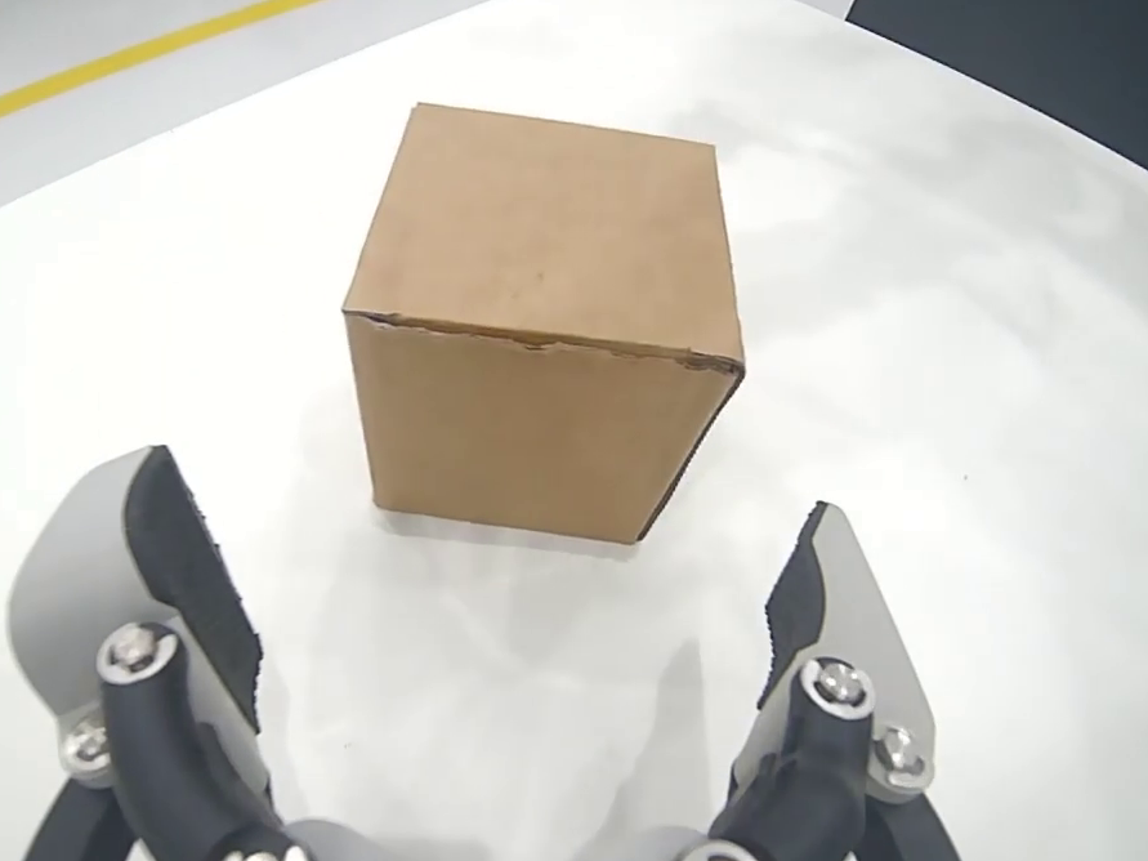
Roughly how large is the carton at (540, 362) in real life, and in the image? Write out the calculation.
Physical size ≈ 11.3 cm
Edge pixels: (515, 529), (576, 124)
Size in pixels = √((576 − 515)² + (529 − 124)²) = 410 px
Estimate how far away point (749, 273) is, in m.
0.26
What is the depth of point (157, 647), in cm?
7.6
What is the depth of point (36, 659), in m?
0.08
